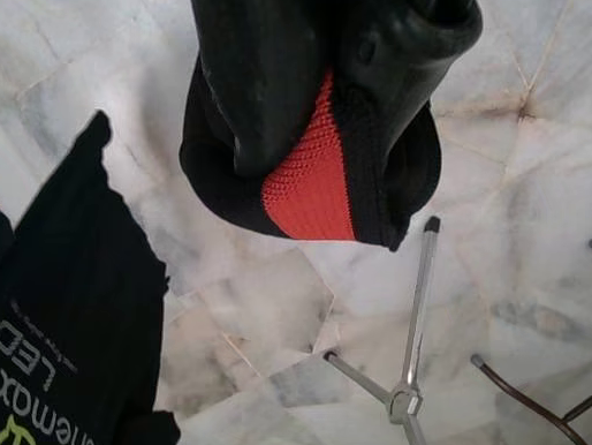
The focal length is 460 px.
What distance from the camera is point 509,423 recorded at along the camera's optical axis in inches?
53.05

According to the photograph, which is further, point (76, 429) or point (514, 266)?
point (514, 266)

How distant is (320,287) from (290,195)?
3.327 ft

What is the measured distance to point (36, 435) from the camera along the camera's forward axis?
1.516 ft

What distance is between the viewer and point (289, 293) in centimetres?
109.7

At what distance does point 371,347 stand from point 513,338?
1.155 ft

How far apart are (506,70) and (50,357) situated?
0.844 meters

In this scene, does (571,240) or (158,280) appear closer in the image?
(158,280)

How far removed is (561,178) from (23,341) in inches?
38.21

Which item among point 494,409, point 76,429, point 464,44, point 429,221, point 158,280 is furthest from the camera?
point 494,409

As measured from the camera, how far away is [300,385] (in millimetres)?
1276

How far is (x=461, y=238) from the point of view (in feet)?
3.334

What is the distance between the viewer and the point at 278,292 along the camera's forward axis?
3.602ft

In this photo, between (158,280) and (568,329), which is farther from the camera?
(568,329)

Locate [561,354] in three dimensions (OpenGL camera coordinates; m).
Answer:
(0.682, -0.340, -1.200)

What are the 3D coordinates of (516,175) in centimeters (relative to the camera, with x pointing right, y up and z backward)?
(44.1, 9.3, -94.4)

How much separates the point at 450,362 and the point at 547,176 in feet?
1.768

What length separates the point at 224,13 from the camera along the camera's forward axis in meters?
0.073

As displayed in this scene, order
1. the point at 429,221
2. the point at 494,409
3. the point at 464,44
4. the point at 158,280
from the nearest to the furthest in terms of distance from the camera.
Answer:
the point at 464,44 < the point at 158,280 < the point at 429,221 < the point at 494,409

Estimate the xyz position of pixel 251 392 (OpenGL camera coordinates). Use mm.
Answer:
(-125, -481, -1296)

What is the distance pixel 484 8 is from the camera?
78.8cm

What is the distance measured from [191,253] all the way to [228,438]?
715 millimetres

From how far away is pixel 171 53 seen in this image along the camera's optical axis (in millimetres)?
811
